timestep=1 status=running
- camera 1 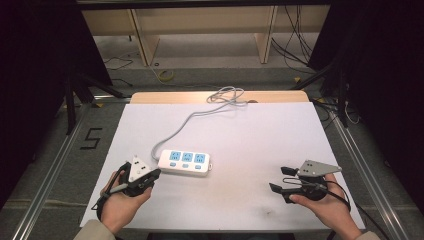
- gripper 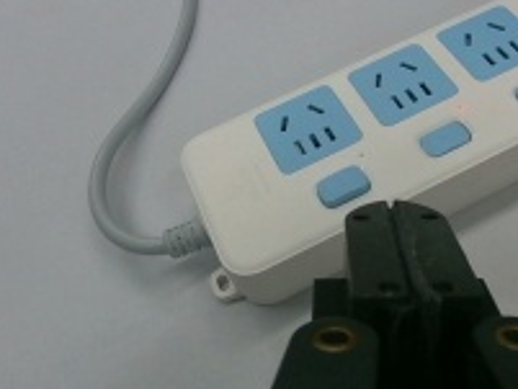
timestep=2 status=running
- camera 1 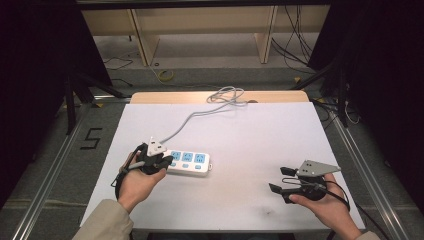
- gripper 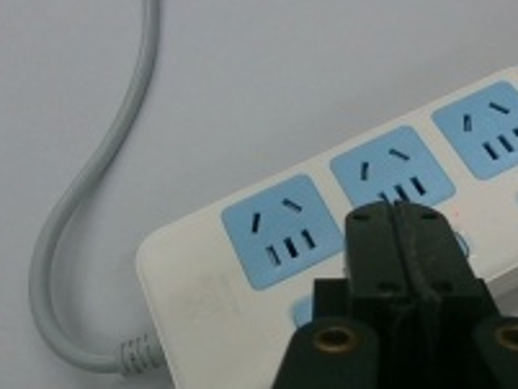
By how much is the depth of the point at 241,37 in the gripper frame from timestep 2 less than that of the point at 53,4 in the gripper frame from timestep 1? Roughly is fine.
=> 0.08 m
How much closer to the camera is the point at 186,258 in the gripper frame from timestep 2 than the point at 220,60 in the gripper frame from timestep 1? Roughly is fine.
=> 0.10 m
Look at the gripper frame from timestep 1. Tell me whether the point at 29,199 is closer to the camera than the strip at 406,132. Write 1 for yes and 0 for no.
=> 0
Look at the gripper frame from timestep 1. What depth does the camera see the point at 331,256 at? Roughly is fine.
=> 0.20 m
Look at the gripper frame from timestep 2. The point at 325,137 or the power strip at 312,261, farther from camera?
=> the point at 325,137
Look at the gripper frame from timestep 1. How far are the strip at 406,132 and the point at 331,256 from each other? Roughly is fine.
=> 0.05 m
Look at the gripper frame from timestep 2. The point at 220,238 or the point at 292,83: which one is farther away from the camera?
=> the point at 292,83
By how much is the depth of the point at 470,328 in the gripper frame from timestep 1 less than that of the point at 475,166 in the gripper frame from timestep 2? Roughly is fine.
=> 0.11 m
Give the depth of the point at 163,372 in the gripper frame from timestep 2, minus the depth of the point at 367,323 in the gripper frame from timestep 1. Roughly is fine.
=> 0.13 m
